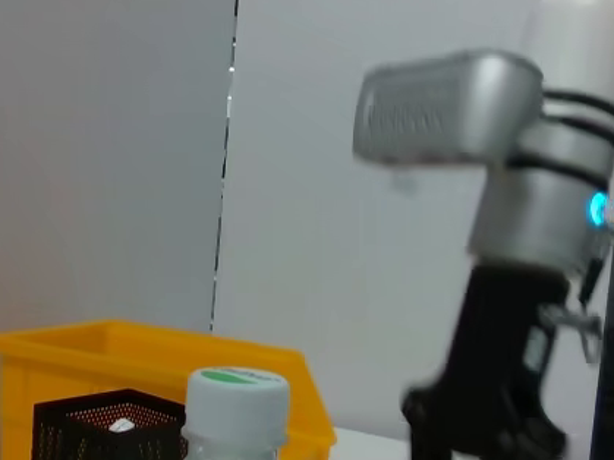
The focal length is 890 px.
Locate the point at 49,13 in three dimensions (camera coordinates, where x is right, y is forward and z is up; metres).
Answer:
(-0.205, 0.712, 0.172)

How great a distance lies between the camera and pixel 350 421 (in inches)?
37.05

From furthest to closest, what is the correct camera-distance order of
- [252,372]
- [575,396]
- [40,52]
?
[575,396]
[40,52]
[252,372]

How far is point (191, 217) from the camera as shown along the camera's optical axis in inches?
36.26

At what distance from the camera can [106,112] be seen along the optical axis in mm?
783

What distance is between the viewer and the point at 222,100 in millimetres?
957

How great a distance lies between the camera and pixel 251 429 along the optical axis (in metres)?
0.259

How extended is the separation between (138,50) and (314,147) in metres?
0.219

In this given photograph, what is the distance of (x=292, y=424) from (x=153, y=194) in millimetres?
301

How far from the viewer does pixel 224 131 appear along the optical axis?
3.173ft

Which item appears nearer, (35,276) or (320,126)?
(35,276)

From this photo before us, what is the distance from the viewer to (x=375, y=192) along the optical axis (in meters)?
0.929

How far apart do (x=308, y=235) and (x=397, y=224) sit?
9.5cm

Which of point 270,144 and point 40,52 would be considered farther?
point 270,144

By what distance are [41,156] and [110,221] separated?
0.107m

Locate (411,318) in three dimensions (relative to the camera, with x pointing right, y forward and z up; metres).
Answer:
(0.107, 0.921, -0.091)

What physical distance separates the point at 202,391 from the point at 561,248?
0.779ft

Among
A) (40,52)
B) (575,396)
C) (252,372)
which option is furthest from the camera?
(575,396)

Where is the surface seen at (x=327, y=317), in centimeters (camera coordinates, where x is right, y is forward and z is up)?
(2.2, 94.6, -9.3)

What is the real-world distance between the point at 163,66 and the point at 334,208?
0.754ft

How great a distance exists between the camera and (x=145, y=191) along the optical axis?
844 mm

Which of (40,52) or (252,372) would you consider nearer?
(252,372)

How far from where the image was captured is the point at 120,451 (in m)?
0.442
